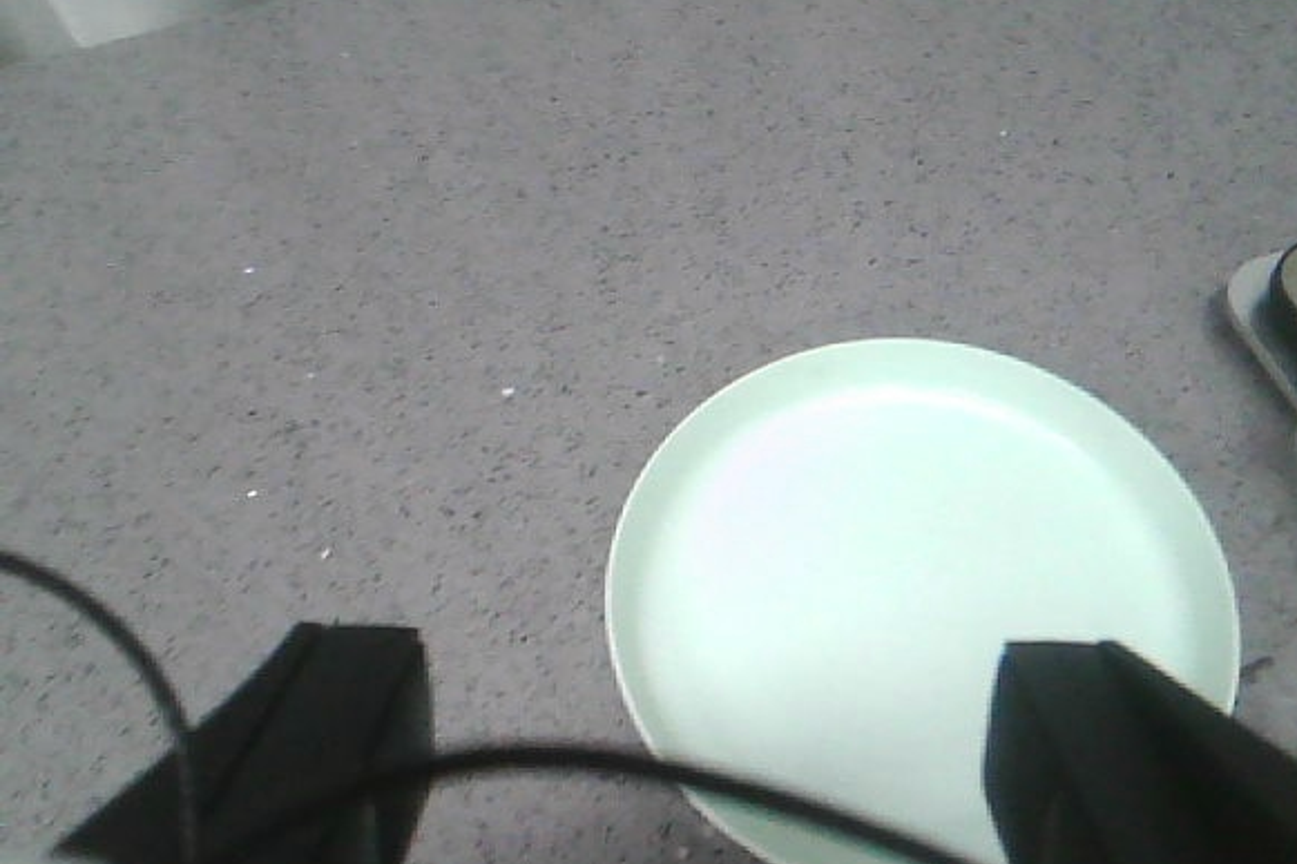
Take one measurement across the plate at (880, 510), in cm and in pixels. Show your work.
Actual size ~ 18.2 cm
Edge pixels: (635, 488), (1233, 690)
Size in the image = sqrt((1233 - 635)**2 + (690 - 488)**2) = 631 px
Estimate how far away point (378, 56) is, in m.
0.497
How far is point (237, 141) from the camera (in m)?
0.472
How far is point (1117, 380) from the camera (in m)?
0.381
